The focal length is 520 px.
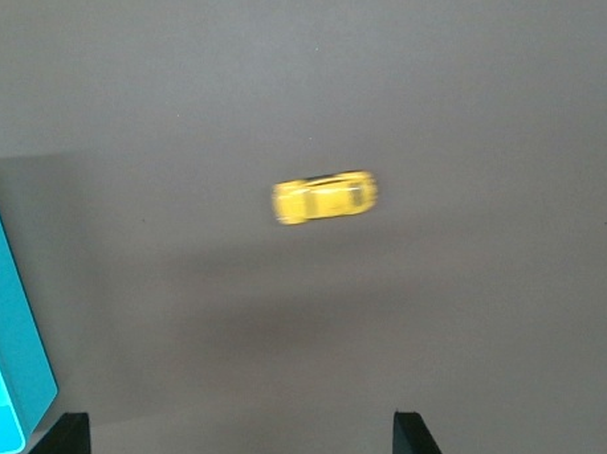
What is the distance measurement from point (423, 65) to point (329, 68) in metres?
0.100

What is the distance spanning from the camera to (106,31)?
0.536m

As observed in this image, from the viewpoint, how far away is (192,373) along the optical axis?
62.1cm

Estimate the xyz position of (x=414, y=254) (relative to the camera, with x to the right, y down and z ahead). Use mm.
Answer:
(126, 32, 599)

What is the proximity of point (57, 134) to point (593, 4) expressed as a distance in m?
0.589

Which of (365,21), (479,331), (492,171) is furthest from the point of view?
(479,331)

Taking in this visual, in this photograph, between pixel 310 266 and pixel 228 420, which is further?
pixel 228 420

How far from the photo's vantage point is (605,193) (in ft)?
1.939

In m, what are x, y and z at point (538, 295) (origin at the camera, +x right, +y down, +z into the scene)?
(0.275, 0.081, 0.614)

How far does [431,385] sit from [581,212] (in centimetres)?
26.6

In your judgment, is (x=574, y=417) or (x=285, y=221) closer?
(x=285, y=221)

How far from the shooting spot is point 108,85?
0.547 m

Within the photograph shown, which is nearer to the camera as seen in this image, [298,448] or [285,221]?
[285,221]

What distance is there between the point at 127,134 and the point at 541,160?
0.459m

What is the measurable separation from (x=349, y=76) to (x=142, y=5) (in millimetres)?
231

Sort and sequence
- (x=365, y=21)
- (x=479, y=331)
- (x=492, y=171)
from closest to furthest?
(x=365, y=21), (x=492, y=171), (x=479, y=331)

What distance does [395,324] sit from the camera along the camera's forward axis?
616mm

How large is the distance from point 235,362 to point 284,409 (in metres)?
0.087

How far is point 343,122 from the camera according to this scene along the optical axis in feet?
1.852

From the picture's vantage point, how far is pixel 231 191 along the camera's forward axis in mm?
576

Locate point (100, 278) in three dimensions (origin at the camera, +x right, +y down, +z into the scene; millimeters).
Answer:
(-240, 61, 592)

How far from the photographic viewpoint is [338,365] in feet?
2.049

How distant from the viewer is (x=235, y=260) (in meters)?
0.592
